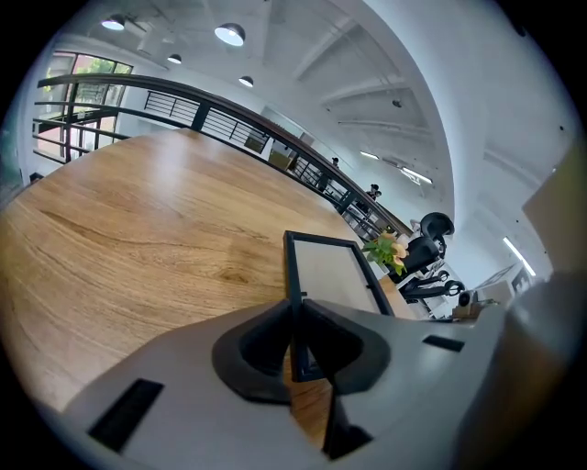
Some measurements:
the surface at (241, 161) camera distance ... 52 centimeters.
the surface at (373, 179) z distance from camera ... 512 centimeters.
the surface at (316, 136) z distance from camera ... 501 centimeters.
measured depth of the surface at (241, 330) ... 6 centimeters.
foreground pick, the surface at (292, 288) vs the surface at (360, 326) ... The surface at (360, 326).
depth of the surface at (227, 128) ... 421 centimeters.
